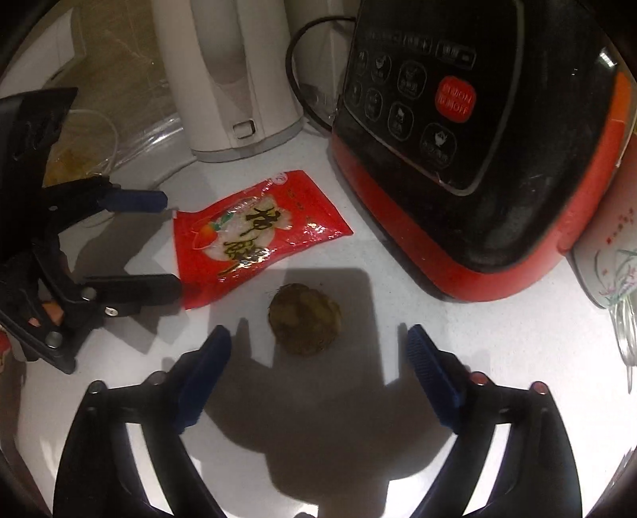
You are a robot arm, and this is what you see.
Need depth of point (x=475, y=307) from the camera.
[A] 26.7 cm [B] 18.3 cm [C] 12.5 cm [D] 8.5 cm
[C] 12.5 cm
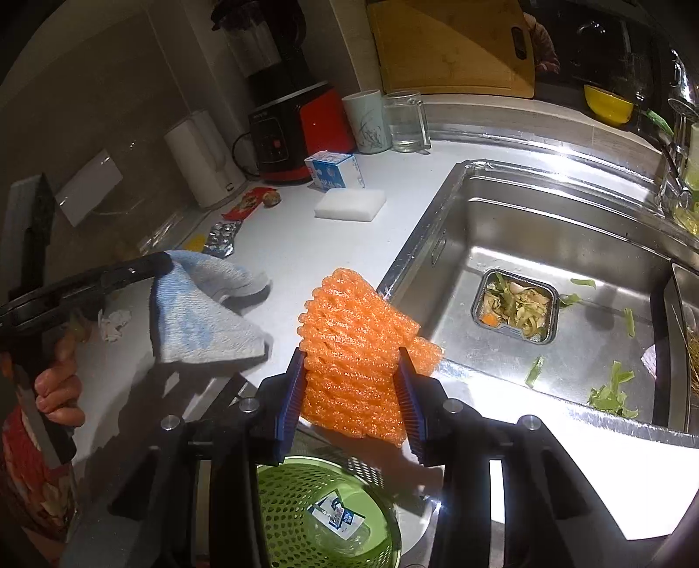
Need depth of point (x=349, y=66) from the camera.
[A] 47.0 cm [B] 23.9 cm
[A] 47.0 cm
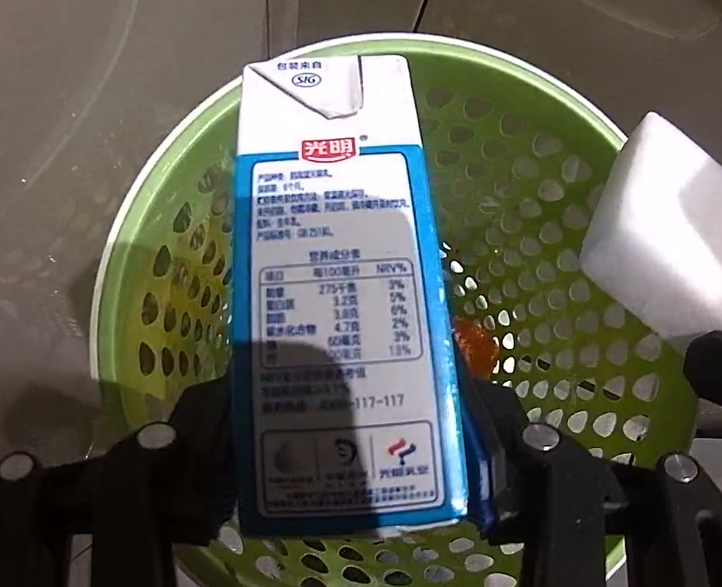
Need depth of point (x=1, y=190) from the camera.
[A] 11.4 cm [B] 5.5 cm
[A] 11.4 cm
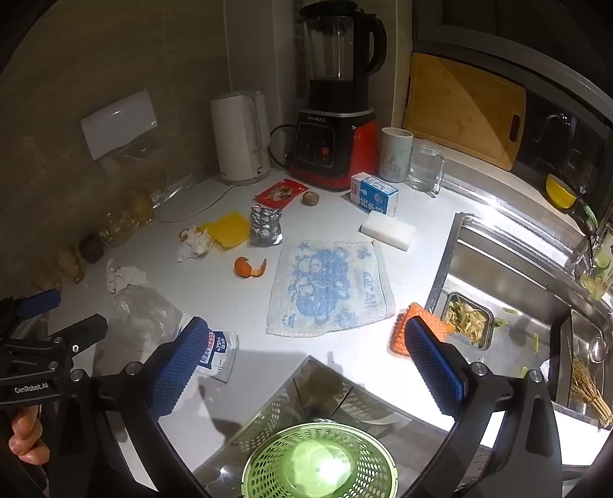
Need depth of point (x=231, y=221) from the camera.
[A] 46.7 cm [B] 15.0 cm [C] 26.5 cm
[A] 46.7 cm
